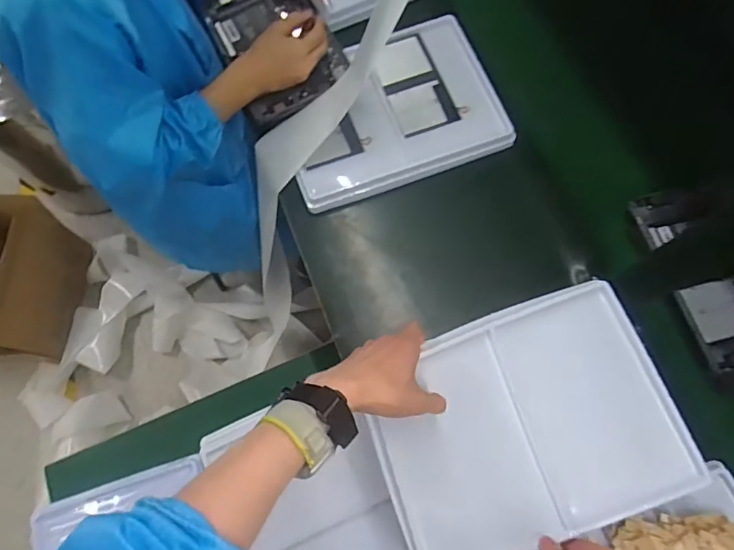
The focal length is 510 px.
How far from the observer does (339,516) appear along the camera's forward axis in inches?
27.02

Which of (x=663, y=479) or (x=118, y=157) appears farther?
(x=118, y=157)

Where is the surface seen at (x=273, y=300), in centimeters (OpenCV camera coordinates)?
(-22.0, 5.9, 118.4)

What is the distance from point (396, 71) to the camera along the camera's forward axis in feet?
2.608

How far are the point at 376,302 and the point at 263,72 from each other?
36.3 cm

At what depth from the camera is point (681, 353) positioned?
2.294 feet

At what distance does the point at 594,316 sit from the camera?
59.6cm

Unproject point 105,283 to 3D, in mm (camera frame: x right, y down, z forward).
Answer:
(-739, 25, 1397)

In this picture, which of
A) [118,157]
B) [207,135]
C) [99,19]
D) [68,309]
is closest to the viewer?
[99,19]

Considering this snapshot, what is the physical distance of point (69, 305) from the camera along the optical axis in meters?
1.354

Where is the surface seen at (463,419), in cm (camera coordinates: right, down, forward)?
(10.4, 15.7, 55.4)

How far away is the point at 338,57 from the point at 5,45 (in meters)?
0.431

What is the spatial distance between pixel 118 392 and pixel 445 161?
1120 mm

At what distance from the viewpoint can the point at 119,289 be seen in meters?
1.407

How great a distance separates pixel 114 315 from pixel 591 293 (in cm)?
126.0

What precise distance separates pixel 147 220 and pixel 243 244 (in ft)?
0.620

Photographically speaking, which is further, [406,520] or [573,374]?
[573,374]

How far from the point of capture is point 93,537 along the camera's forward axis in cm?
30.7

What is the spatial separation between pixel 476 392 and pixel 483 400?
0.041 ft

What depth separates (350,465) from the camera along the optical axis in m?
0.697

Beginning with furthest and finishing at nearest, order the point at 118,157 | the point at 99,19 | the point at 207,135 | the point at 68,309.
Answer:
1. the point at 68,309
2. the point at 207,135
3. the point at 118,157
4. the point at 99,19

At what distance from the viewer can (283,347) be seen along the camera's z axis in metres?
1.411

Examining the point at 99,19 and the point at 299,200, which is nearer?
the point at 99,19
